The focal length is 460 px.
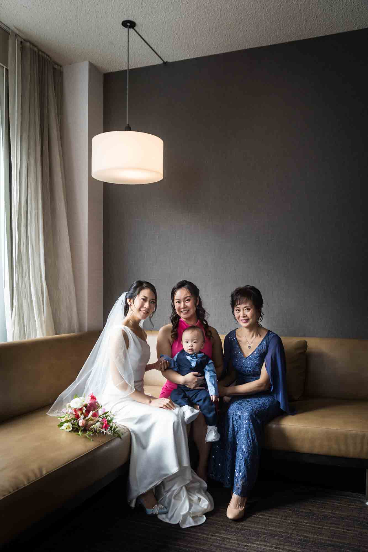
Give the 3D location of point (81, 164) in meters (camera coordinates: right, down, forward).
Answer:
(-0.85, -0.92, 3.86)

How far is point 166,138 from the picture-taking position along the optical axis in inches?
156

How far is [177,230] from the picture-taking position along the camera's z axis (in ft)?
12.8

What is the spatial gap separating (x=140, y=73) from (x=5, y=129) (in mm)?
1352

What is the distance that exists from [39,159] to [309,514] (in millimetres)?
2995

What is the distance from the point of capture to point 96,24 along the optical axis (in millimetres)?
3354

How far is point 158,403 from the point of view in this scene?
272cm

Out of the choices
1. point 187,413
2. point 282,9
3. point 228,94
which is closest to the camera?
point 187,413

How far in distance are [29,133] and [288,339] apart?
8.04 ft

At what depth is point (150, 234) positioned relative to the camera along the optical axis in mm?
3975

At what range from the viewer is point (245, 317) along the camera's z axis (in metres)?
3.07

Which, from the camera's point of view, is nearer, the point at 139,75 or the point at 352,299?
the point at 352,299

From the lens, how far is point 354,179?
3424 mm

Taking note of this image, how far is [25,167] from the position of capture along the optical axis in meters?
3.39

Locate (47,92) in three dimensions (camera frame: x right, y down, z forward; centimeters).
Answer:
(-109, -147, 371)

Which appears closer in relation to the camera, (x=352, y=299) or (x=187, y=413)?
(x=187, y=413)

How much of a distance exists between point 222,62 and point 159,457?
3038 mm

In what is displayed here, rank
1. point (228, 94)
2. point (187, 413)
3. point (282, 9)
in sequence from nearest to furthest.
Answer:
point (187, 413), point (282, 9), point (228, 94)

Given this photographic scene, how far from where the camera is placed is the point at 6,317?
3.26m

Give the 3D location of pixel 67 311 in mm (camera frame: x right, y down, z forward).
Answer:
(-937, 283, 3732)

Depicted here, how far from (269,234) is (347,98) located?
1153 mm

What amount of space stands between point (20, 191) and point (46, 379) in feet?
4.47

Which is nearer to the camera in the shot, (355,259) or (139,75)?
(355,259)
